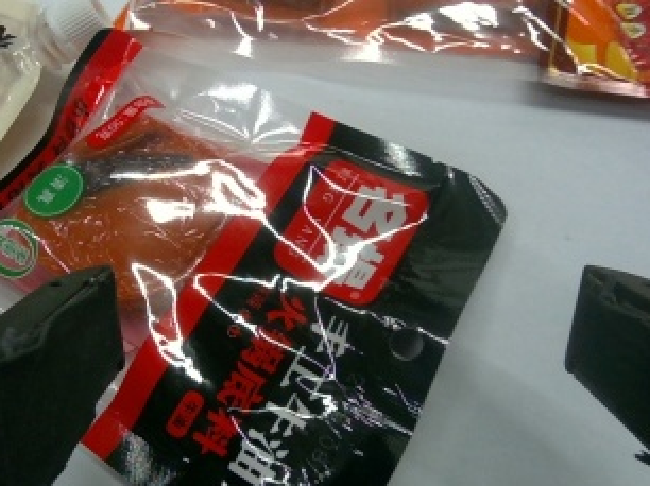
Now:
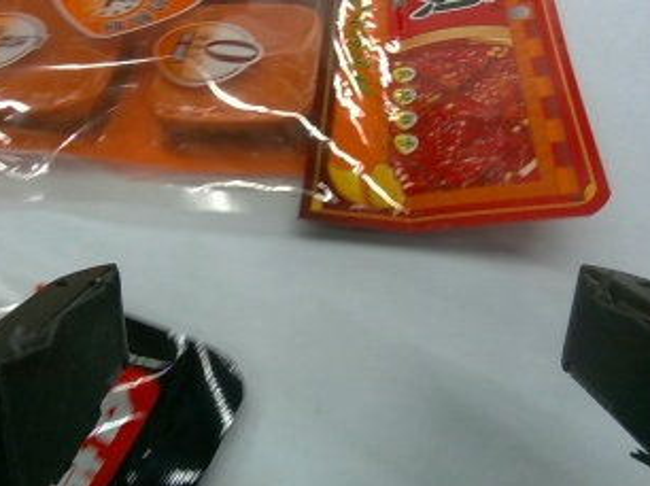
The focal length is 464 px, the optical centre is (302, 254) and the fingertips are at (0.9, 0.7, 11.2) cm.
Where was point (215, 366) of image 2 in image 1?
[483, 187]
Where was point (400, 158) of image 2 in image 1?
[628, 41]
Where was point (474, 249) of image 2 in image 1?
out of view
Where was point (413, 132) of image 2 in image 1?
[638, 21]
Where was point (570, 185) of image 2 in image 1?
out of view
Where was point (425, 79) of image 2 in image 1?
out of view
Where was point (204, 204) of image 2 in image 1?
[435, 72]
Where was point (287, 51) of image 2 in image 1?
out of view
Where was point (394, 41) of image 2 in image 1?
out of view
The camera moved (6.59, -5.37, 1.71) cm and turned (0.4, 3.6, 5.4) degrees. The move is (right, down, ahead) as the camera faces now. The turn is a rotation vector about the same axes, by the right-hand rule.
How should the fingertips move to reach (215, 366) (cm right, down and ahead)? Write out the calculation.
In image 1: (483, 187)
Lens distortion: small
With the camera's turn undone = (483, 187) rotated by (-0.4, -3.6, -5.4) degrees = (443, 177)
Shift in x = 443 − 215 = 228 px
Pixels from centre = 443 − 302 = 141 px
Depth = (focal length × move right − pixels from centre × move ahead) / shift = (464 × 6.59 − 141 × 1.71) / 228 = (3057.76 − 241.11) / 228 = 2816.65 / 228 = 12.4 cm
Right of the camera = (x − centre x) × depth / focal length = (215 − 302) × 12.4 / 464 = -2.3 cm
Down from the camera = (y − centre y) × depth / focal length = (366 − 254) × 12.4 / 464 = 3.0 cm
From the fingertips = (right, down, depth) − fingertips = (-2.3, 3.0, 12.4) − (0.9, 0.7, 11.2) = (-3.2, 2.3, 1.2) cm
Is that point where the fingertips would close? no
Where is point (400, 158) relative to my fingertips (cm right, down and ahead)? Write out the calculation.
In image 1: (628, 41)
Lens distortion: small
With the camera's turn undone = (628, 41) rotated by (-0.4, -3.6, -5.4) degrees = (565, 26)
Shift in x = 565 − 400 = 165 px
Pixels from centre = 565 − 302 = 263 px
Depth = (focal length × move right − pixels from centre × move ahead) / shift = (464 × 6.59 − 263 × 1.71) / 165 = (3057.76 − 449.73) / 165 = 2608.03 / 165 = 15.8 cm
Right of the camera = (x − centre x) × depth / focal length = (400 − 302) × 15.8 / 464 = 3.3 cm
Down from the camera = (y − centre y) × depth / focal length = (158 − 254) × 15.8 / 464 = -3.3 cm
From the fingertips = (right, down, depth) − fingertips = (3.3, -3.3, 15.8) − (0.9, 0.7, 11.2) = (2.4, -4.0, 4.6) cm
Is that point where the fingertips would close? no
